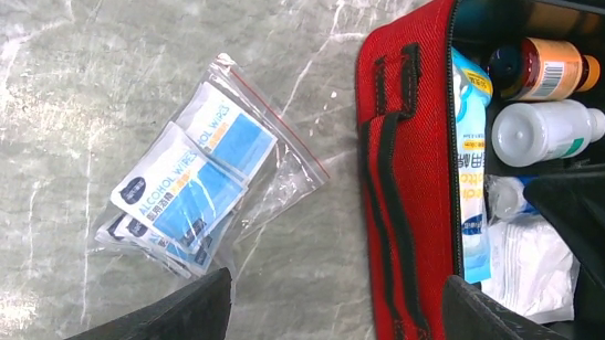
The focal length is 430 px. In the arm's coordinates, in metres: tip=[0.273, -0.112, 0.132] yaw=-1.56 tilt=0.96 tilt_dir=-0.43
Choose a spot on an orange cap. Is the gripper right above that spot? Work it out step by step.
Orange cap: pixel (593, 66)
Going straight down, the gripper lands at: (235, 250)
Gap right in the picture ≈ 0.265 m
Gap up in the picture ≈ 0.139 m
Picture right, in the arm's axes = (cos(yaw), sin(yaw)) = (cos(-1.56), sin(-1.56)) = (0.011, -1.000)
Picture up, in the arm's axes = (-sin(yaw), cos(yaw)) = (1.000, 0.011)
Move = gap right × picture right + gap up × picture up = 0.265 × (0.011, -1.000) + 0.139 × (1.000, 0.011) = (0.142, -0.263) m
Goal = tip + move = (0.273, -0.112) + (0.142, -0.263) = (0.415, -0.375) m
Distance to move = √(0.142² + (-0.263)²) = 0.299 m
Lined up (within 0.02 m)? 0.299 ≥ 0.02, so no
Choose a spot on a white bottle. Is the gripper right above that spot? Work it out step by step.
White bottle: pixel (536, 133)
Going straight down, the gripper lands at: (235, 250)
Gap right in the picture ≈ 0.194 m
Gap up in the picture ≈ 0.080 m
Picture right, in the arm's axes = (cos(yaw), sin(yaw)) = (cos(-1.56), sin(-1.56)) = (0.011, -1.000)
Picture up, in the arm's axes = (-sin(yaw), cos(yaw)) = (1.000, 0.011)
Move = gap right × picture right + gap up × picture up = 0.194 × (0.011, -1.000) + 0.080 × (1.000, 0.011) = (0.082, -0.193) m
Goal = tip + move = (0.273, -0.112) + (0.082, -0.193) = (0.355, -0.305) m
Distance to move = √(0.082² + (-0.193)²) = 0.210 m
Lined up (within 0.02 m)? 0.210 ≥ 0.02, so no
